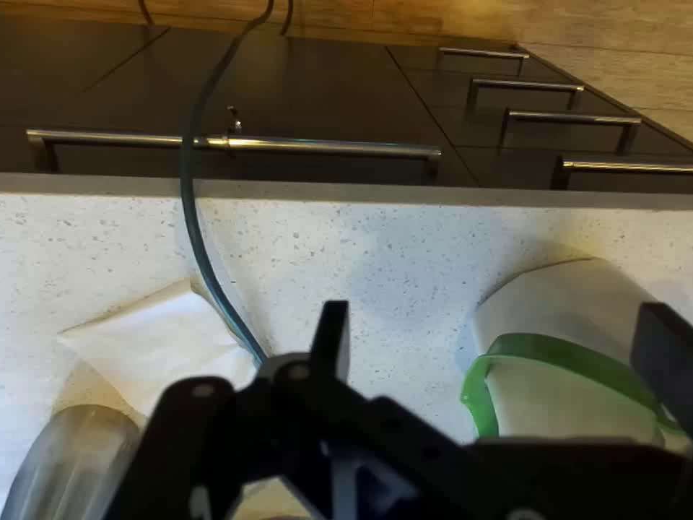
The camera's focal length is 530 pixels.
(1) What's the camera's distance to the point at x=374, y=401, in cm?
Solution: 9.8
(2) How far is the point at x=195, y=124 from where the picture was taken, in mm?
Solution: 420
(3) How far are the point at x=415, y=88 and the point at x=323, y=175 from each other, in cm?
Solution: 39.3
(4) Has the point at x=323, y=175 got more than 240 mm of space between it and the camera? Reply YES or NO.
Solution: YES.
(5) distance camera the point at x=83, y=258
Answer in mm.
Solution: 413
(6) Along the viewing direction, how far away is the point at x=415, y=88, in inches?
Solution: 30.3
